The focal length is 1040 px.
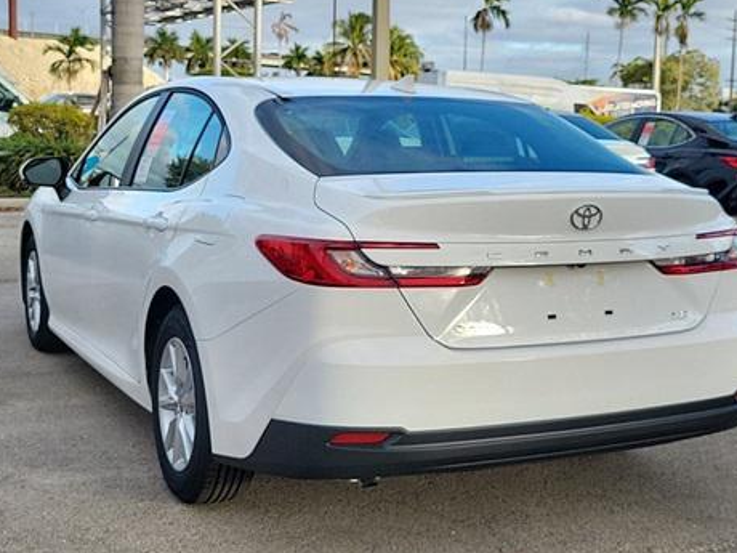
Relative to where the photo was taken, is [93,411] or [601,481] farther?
[93,411]

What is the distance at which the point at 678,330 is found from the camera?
135 inches

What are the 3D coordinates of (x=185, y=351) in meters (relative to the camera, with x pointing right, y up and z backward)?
(-0.66, -0.27, -3.76)

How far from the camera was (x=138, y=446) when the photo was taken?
4.59m

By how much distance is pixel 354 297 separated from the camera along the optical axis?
302cm

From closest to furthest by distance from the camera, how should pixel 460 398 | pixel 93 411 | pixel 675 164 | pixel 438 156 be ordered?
pixel 460 398
pixel 438 156
pixel 93 411
pixel 675 164

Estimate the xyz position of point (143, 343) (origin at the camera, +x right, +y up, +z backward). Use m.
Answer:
(-0.89, -0.27, -4.18)

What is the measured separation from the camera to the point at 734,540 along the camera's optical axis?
3605 millimetres

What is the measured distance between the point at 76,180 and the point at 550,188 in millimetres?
3130

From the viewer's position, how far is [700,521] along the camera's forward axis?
12.4 feet

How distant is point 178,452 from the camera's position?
12.7 ft

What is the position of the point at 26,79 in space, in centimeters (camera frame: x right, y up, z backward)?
(-2050, 1184, -6333)

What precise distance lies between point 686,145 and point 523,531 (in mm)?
10451

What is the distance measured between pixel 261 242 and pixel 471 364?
2.47ft

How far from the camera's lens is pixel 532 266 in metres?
3.16

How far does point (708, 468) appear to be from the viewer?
436cm

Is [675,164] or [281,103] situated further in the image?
[675,164]

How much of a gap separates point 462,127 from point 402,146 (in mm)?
459

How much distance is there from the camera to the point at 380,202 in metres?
3.11

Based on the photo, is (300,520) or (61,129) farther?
(61,129)

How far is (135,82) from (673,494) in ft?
40.7

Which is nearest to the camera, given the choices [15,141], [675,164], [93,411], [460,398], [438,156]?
[460,398]

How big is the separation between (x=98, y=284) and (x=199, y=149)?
1.08 m
